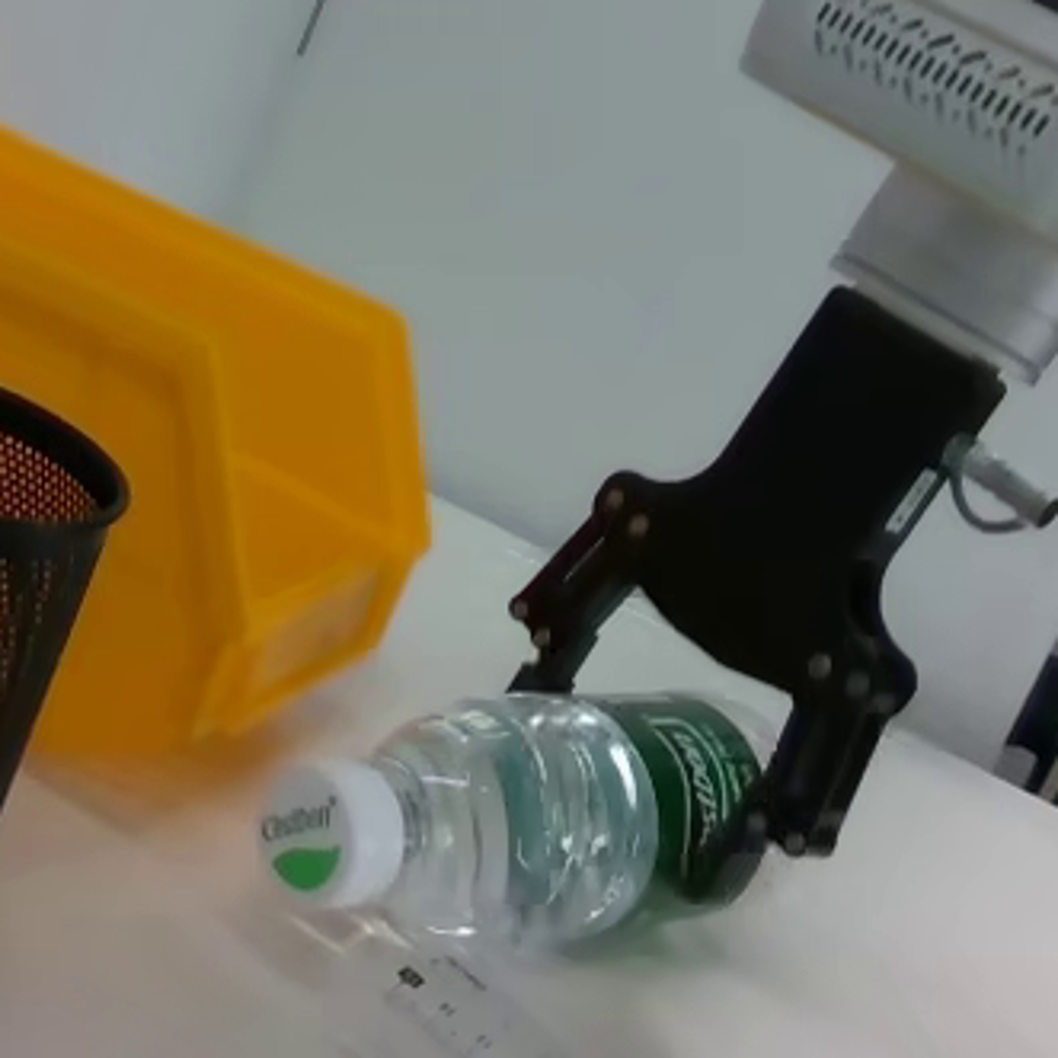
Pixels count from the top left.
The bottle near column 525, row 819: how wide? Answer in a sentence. The real-world width of the bottle near column 525, row 819 is close to 6.0 centimeters.
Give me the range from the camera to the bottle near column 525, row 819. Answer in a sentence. The camera's distance to the bottle near column 525, row 819 comes out to 47.3 centimeters.
